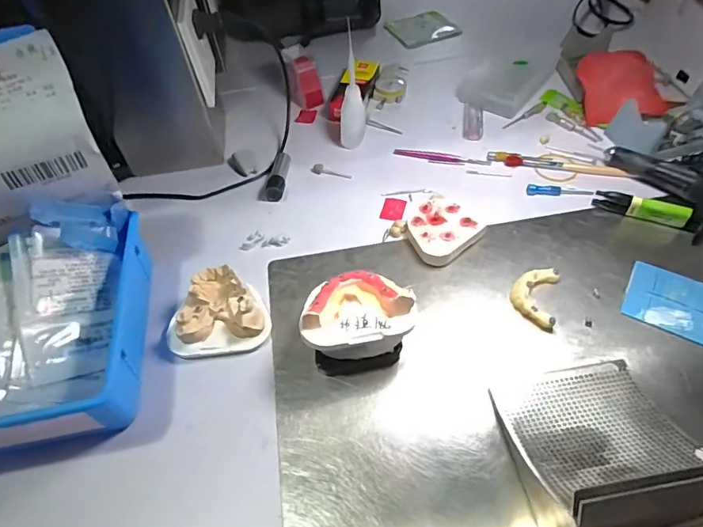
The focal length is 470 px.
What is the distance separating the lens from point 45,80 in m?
0.29

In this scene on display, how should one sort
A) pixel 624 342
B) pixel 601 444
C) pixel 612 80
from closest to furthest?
pixel 601 444 → pixel 624 342 → pixel 612 80

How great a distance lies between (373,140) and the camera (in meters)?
0.51

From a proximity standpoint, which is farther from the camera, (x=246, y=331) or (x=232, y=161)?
(x=232, y=161)

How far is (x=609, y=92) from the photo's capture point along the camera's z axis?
491mm

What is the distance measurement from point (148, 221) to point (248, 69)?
27.3 centimetres

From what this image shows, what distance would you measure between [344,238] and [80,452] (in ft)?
0.86

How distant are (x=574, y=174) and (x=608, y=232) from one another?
2.95 inches

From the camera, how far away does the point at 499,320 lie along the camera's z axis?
0.37 m

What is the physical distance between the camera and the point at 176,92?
0.52 meters

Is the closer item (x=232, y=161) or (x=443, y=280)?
(x=443, y=280)

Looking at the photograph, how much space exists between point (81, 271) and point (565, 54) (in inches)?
21.98

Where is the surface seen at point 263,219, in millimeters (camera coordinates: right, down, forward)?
(-85, -42, 449)

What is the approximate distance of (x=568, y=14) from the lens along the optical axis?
621 mm

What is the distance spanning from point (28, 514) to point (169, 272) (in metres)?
0.20

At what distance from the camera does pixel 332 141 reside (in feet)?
1.68

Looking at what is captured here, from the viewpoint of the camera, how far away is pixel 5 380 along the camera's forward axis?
29.4 centimetres

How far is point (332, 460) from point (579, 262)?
0.26 m

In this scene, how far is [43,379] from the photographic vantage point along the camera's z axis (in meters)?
0.31

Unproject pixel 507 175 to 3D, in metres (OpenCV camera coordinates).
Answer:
(0.155, -0.087, 0.465)

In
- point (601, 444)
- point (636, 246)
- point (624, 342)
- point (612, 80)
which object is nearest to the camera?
point (601, 444)

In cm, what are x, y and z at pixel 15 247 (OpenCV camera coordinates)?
(-22.4, -1.1, 30.8)

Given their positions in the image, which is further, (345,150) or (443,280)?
(345,150)
